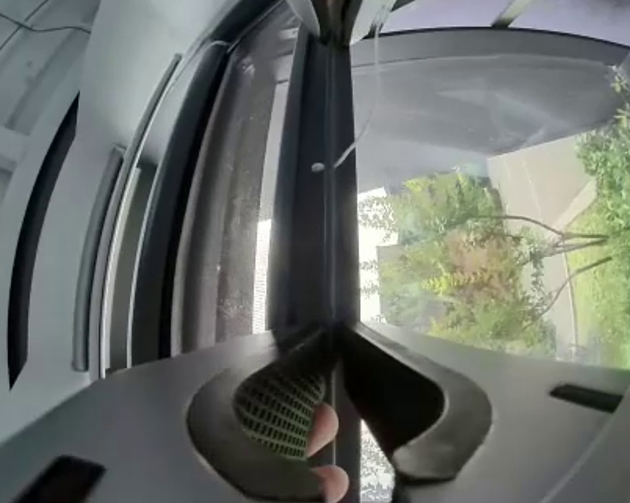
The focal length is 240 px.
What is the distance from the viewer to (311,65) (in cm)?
13.5

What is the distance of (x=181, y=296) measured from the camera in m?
0.25

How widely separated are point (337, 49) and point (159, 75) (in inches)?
21.45

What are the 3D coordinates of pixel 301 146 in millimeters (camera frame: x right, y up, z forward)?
(-9, 61, 131)

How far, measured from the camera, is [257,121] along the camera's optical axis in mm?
334

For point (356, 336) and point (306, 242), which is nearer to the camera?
point (356, 336)

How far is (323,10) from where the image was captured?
11.3 centimetres

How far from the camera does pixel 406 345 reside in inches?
3.24

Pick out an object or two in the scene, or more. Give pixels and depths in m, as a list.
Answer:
- bar [311, 196]: 0.127 m

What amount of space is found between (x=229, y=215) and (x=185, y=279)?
0.308ft

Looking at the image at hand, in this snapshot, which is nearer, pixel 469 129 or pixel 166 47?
pixel 469 129

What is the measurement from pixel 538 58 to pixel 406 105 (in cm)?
29.2

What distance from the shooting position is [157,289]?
0.24 meters

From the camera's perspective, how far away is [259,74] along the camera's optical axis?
0.34m

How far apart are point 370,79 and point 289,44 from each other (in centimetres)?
15.4

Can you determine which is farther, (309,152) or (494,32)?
(494,32)

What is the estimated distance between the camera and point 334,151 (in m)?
0.13

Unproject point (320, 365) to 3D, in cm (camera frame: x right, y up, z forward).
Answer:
(0.2, -5.1, 10.5)
